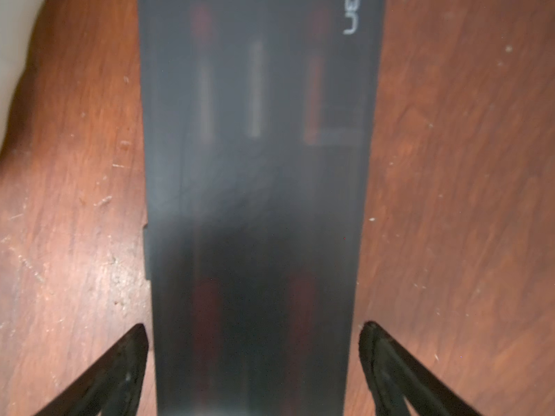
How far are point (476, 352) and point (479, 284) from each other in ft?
0.113

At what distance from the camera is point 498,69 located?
0.101 meters

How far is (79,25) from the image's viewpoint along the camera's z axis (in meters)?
0.072

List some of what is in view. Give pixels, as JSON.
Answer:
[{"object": "black pencil case", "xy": [255, 161]}]

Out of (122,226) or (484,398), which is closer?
(122,226)

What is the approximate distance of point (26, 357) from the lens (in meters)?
0.092

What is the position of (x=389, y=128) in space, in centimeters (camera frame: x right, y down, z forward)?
(4.4, -3.0, 9.8)

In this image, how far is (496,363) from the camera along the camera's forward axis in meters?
0.130

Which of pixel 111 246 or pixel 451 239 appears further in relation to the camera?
pixel 451 239

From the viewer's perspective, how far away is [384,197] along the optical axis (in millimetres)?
103

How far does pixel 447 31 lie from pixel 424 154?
0.142 ft

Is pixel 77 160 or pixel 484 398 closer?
pixel 77 160

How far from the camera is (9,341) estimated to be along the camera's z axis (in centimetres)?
8.9

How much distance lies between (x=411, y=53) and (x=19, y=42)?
0.447ft

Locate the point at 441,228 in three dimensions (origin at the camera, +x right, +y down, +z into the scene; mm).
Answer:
(72, 9, 110)

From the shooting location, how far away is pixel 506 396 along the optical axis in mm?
135

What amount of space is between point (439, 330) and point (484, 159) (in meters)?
0.076

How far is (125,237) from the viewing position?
87mm
